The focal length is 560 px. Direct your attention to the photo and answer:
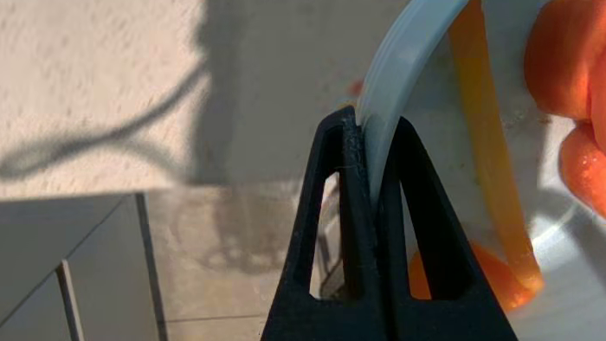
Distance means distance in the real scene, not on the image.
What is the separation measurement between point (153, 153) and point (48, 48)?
8.4 cm

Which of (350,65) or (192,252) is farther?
(192,252)

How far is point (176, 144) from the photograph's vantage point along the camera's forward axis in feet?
1.115

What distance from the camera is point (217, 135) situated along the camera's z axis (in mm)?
338

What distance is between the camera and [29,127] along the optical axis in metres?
0.338

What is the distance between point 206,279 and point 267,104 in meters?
0.971

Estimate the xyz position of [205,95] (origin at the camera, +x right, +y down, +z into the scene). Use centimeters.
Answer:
(-5.9, -4.4, 33.1)

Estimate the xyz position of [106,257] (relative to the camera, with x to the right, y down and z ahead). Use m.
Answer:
(-0.335, 0.146, 0.953)

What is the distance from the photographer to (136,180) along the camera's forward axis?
34.7 cm

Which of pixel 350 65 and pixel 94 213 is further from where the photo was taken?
pixel 94 213

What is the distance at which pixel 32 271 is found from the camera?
2.366ft

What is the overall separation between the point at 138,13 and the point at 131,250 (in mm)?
813

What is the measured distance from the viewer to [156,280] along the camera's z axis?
1.242 metres

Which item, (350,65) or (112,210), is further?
(112,210)

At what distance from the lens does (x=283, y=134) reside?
337 millimetres

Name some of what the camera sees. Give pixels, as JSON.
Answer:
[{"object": "thin yellow-orange stick", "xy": [487, 138]}]

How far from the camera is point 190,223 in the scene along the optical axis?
119.8cm
